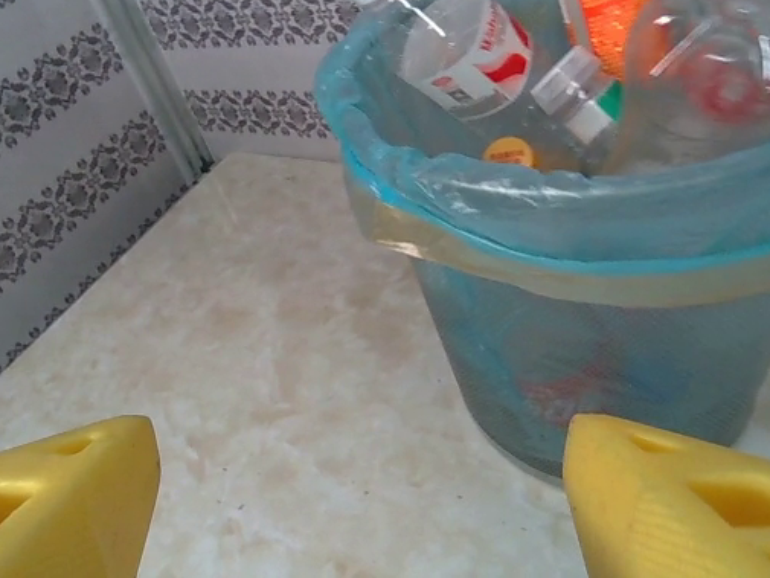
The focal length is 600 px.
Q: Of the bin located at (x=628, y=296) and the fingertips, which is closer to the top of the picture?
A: the bin located at (x=628, y=296)
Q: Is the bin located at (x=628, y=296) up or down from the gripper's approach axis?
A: down
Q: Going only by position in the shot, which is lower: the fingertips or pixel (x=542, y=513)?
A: pixel (x=542, y=513)
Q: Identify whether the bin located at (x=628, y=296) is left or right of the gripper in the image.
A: right
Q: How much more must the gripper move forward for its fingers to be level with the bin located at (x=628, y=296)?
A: 13 cm
